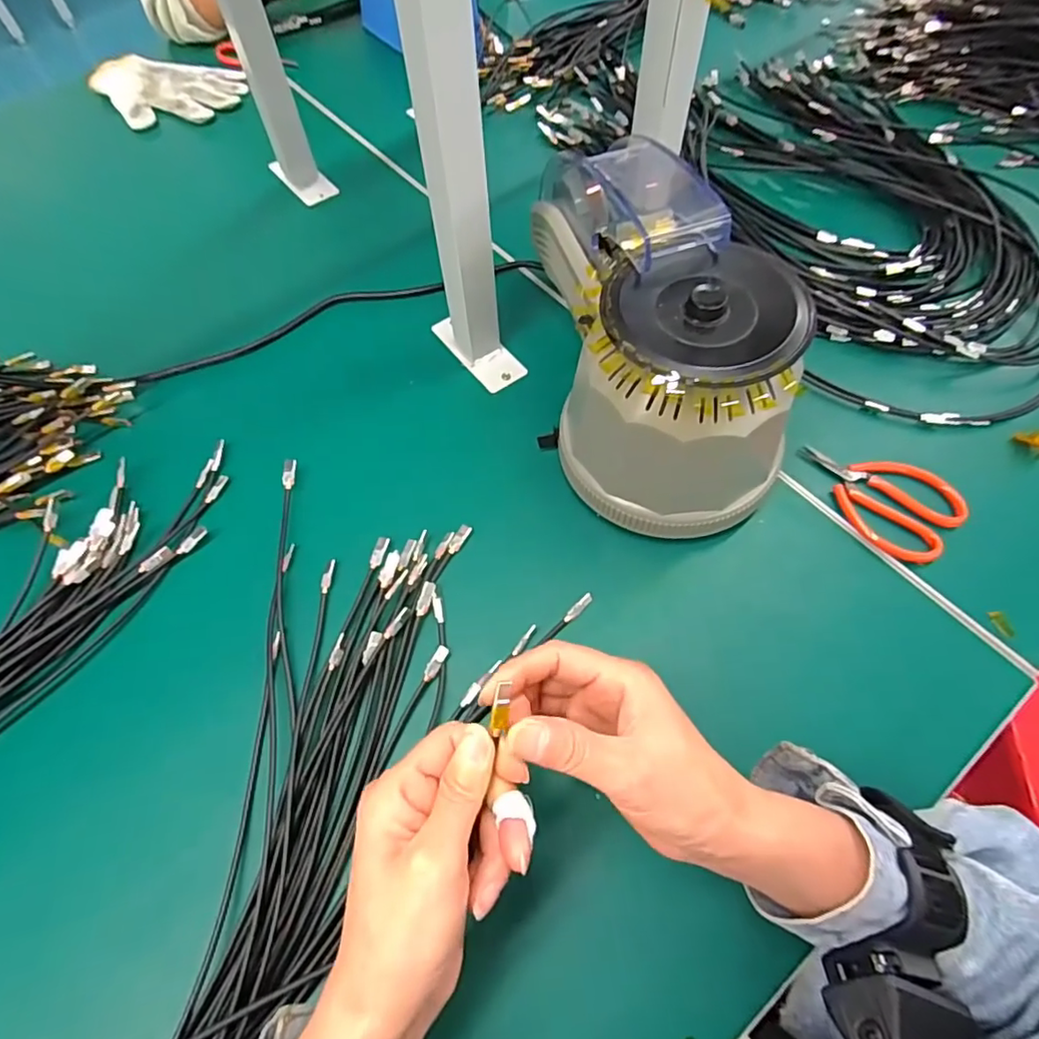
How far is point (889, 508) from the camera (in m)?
0.414
